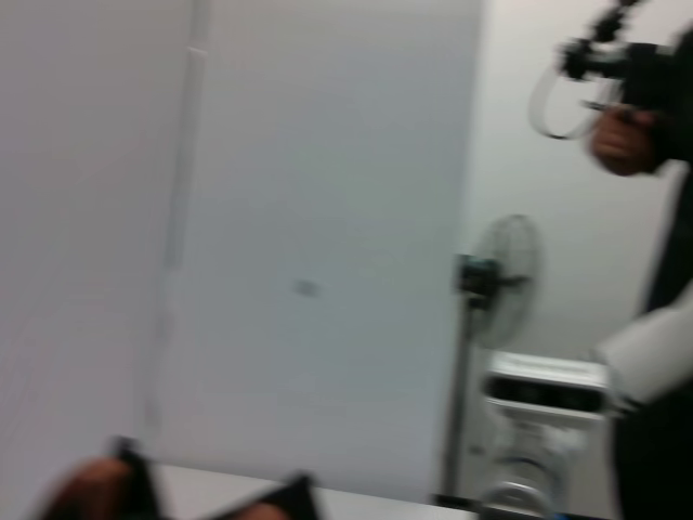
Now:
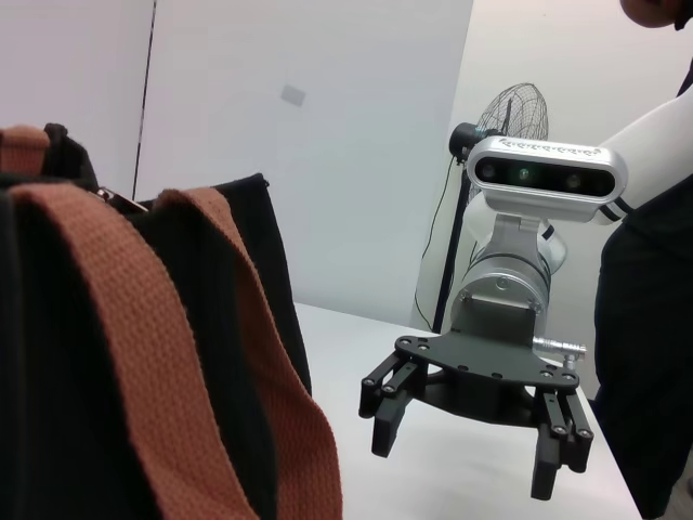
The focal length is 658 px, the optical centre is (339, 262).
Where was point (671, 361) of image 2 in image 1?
out of view
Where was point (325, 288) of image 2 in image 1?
[348, 469]
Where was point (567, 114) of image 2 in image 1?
[554, 240]
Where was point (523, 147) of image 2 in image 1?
[528, 367]
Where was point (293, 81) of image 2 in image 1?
[303, 275]
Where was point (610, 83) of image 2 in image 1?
[589, 209]
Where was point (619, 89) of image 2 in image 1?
[599, 214]
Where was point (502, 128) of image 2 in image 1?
[493, 258]
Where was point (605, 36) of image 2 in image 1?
[578, 167]
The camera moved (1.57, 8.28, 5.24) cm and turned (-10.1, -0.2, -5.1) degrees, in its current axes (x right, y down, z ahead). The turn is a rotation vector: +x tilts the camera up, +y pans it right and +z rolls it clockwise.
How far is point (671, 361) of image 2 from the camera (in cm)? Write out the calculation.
In image 1: out of view, so can't triangulate
Estimated depth ≈ 110.0 cm
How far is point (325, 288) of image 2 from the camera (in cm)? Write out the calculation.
In image 1: (348, 469)
Lens distortion: small
Corrected for the turn = (348, 469) rotated by (10.1, 0.2, 5.1) degrees = (337, 347)
Shift in y = 347 − 288 = 59 px
Pixels from centre = 347 − 262 = 85 px
Depth = (focal length × move down − pixels from centre × move ahead) ÷ shift = (658 × 8.28 − 85 × 5.24) ÷ 59 = (5448.24 − 445.4) ÷ 59 = 5002.84 ÷ 59 = 84.8 cm
